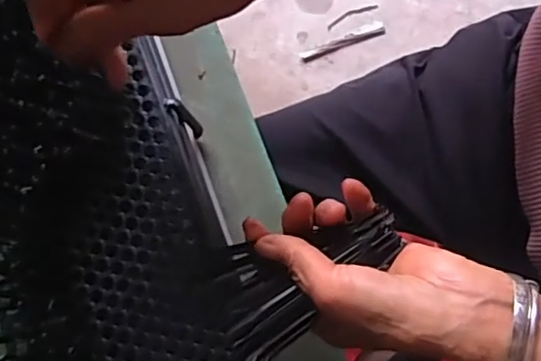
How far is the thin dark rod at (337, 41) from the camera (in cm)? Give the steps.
Edge pixels: (299, 58), (384, 26)
True span: about 17.6 cm
Span in pixels = sqrt((384 - 299)^2 + (58 - 26)^2) = 91 px
Focal length: about 580 px
Depth = focal length * true span / span in pixels = 580 * 17.6 / 91 = 112.2 cm
